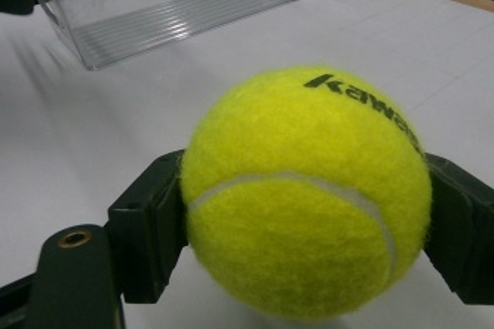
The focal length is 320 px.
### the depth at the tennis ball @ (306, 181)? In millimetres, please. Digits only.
52

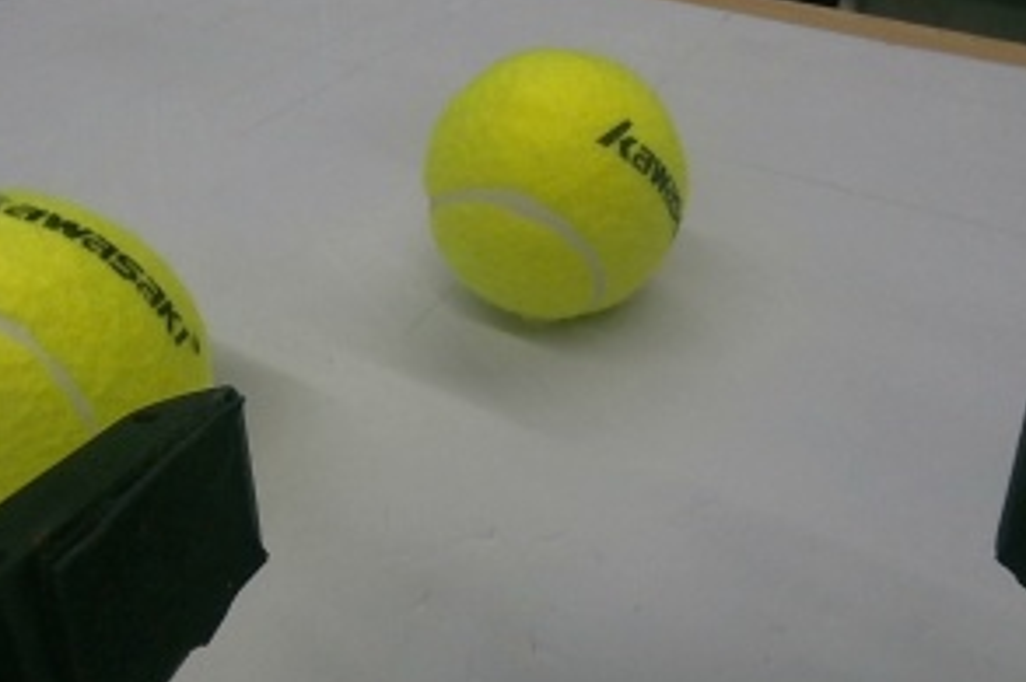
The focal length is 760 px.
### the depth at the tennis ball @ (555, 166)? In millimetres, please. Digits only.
163

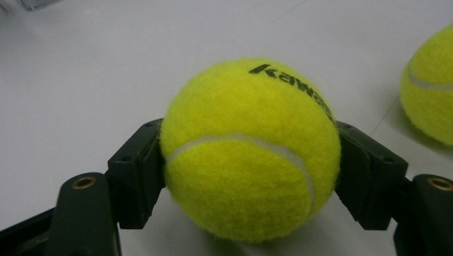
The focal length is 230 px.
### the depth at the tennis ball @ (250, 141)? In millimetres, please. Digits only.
52

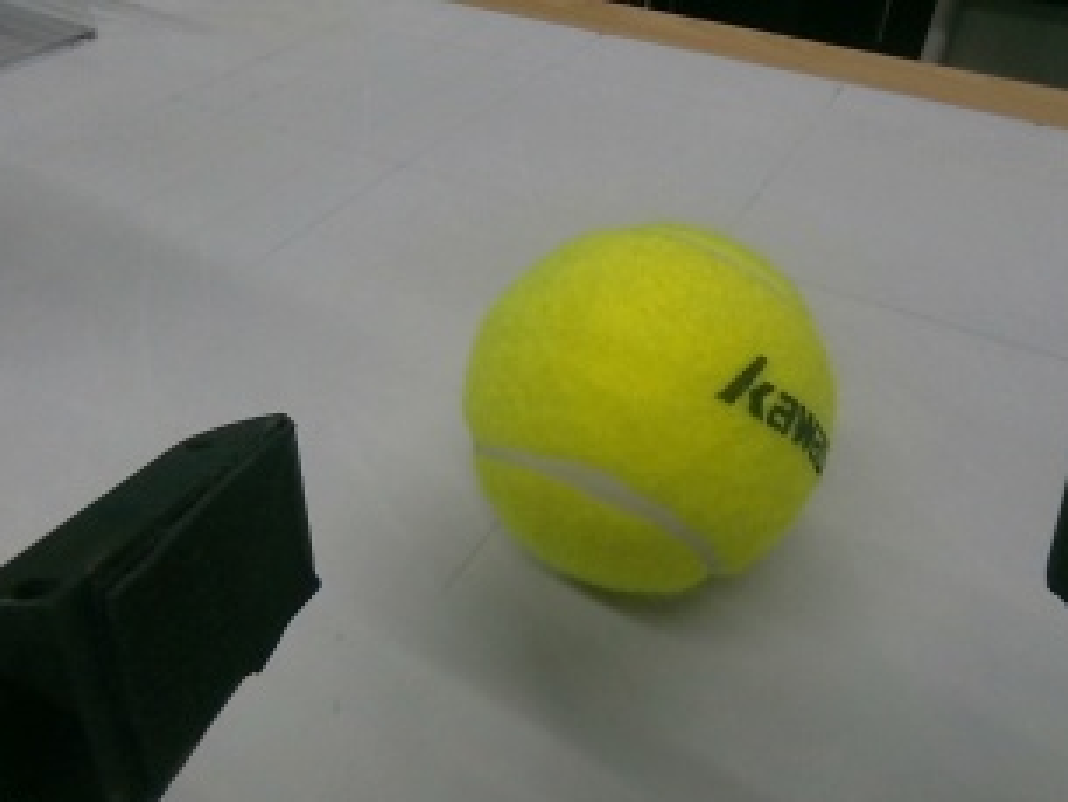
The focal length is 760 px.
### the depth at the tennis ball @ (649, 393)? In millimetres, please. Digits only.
109

